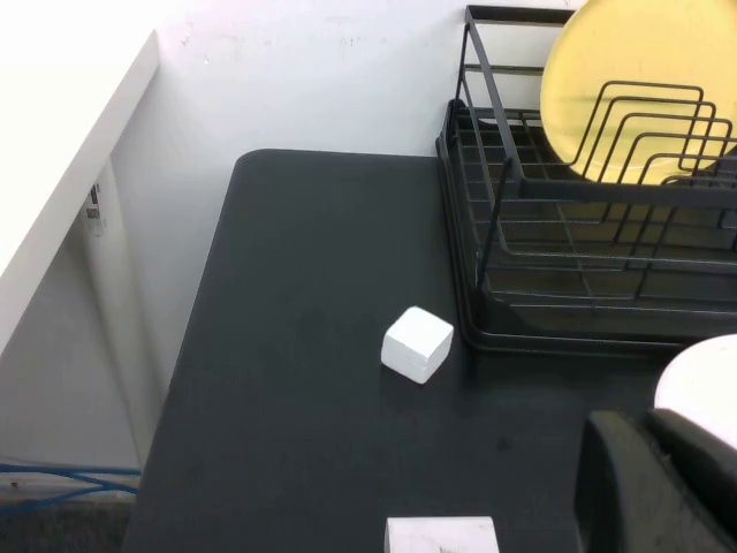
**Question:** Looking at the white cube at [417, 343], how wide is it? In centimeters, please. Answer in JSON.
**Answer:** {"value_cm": 4.5}

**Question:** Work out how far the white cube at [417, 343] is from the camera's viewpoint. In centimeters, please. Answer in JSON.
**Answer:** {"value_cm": 45.5}

